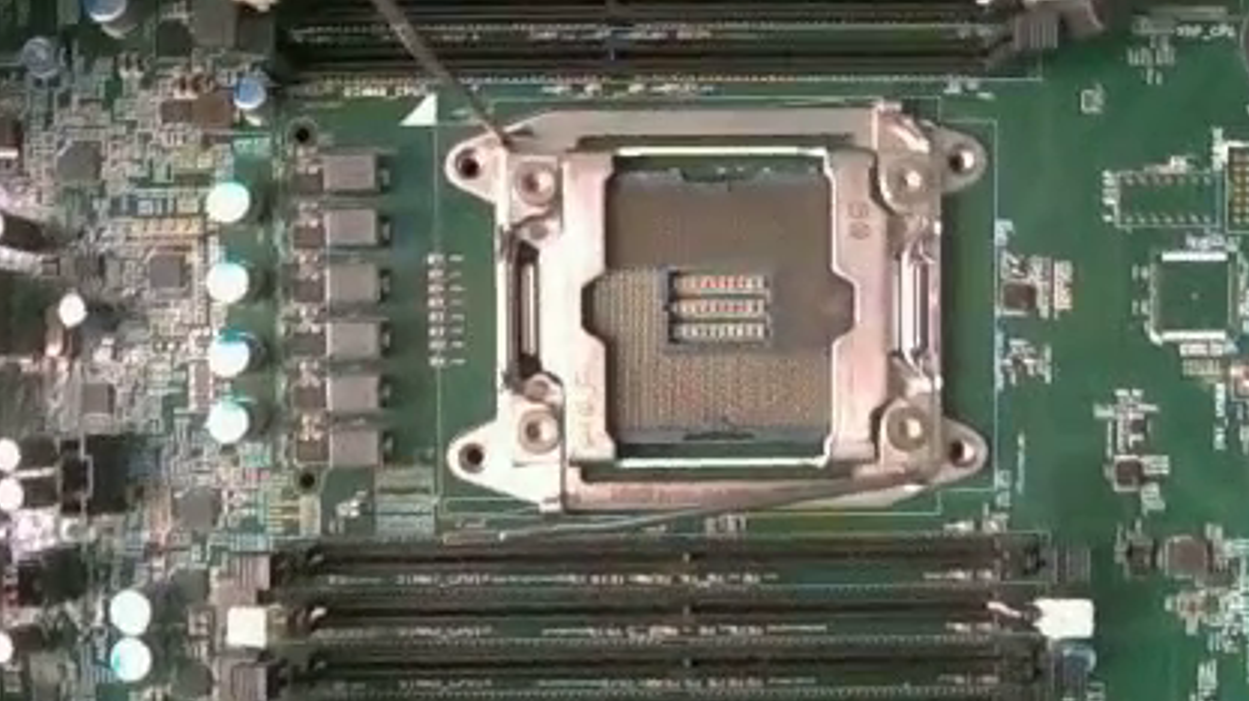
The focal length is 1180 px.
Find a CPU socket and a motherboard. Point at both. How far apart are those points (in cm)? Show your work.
CPU socket: at (714, 271), depth ≈ 22.5 cm
Motherboard: at (867, 399), depth ≈ 22.3 cm
Difference in the image plane ≈ 3.8 cm
Depth difference = 22.5 - 22.3 = 0.2 cm
Distance = √(difference in the image plane² + depth difference²) = √(3.8² + 0.2²) = 3.8 cm
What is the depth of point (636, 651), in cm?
22.6
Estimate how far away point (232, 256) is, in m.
0.23
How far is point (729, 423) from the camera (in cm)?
22.6
